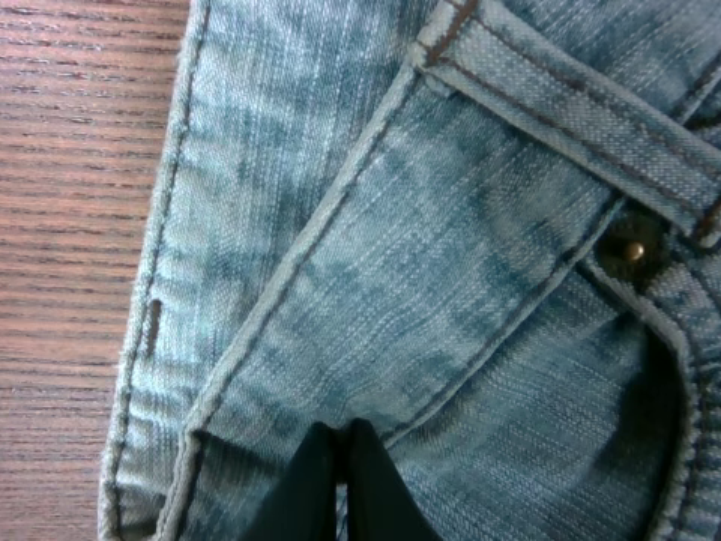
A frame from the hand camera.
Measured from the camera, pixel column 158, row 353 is 8.8 cm away.
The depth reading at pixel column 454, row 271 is 8.2 cm.
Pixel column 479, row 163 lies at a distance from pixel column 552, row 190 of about 1.2 cm.
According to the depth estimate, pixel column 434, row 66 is 7.3 cm from the camera.
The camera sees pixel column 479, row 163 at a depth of 7.8 cm.
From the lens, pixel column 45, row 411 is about 9.6 cm away.
